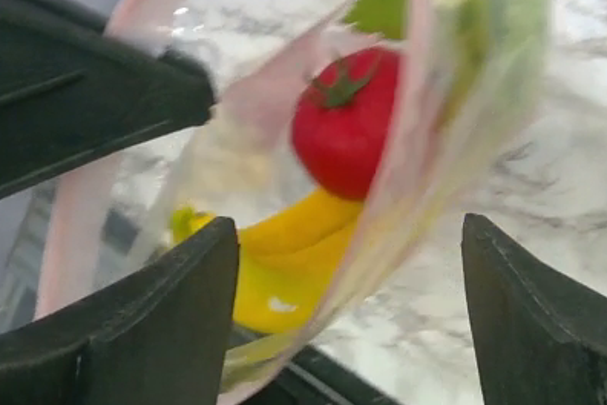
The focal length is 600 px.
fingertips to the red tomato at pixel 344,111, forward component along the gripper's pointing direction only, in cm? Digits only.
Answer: 12.1
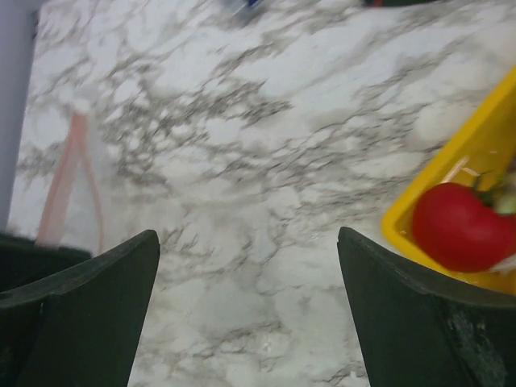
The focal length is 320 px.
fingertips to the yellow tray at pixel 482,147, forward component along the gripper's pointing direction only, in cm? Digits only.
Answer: 14.3
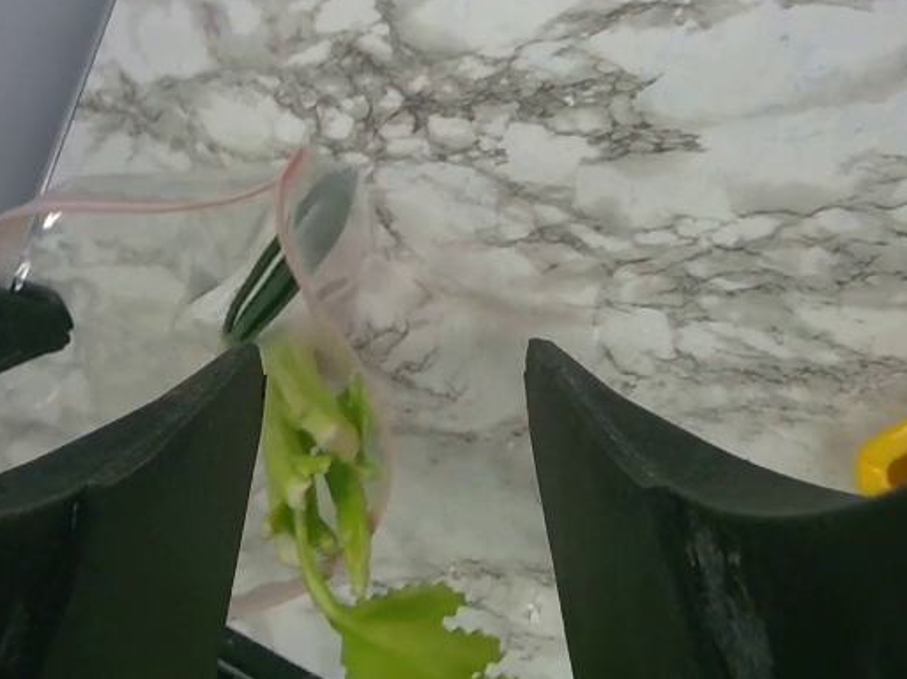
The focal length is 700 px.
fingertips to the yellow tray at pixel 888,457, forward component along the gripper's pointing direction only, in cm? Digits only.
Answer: 4.4
